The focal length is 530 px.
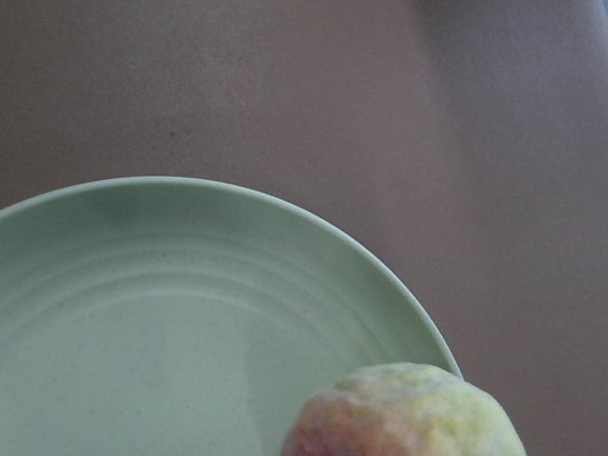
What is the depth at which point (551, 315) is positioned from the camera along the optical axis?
23.4cm

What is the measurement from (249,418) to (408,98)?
156 mm

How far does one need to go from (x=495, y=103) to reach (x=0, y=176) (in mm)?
217

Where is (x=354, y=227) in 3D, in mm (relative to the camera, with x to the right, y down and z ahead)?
(22, 0, 228)

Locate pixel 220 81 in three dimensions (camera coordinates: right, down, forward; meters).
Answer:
(-0.036, -0.063, 0.231)

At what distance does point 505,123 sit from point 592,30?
0.07 meters

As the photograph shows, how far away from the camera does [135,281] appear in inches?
7.96

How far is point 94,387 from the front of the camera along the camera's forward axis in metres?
0.20

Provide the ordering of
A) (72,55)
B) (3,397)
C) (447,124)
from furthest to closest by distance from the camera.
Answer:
(447,124)
(72,55)
(3,397)

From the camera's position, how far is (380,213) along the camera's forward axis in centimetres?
23.1

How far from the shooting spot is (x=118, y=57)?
226 millimetres

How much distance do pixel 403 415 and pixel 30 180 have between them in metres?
0.17

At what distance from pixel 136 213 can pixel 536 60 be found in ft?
0.66

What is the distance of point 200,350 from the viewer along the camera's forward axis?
20.3 cm

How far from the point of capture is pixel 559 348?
23.2cm

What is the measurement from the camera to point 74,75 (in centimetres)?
22.2

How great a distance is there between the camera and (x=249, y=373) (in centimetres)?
20.4

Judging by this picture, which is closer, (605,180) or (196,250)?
(196,250)

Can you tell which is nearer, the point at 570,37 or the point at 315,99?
the point at 315,99

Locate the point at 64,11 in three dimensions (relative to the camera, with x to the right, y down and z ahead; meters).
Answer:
(-0.101, -0.091, 0.226)

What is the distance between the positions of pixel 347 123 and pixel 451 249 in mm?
72

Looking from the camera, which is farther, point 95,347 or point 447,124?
point 447,124

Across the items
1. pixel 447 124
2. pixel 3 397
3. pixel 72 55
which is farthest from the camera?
pixel 447 124
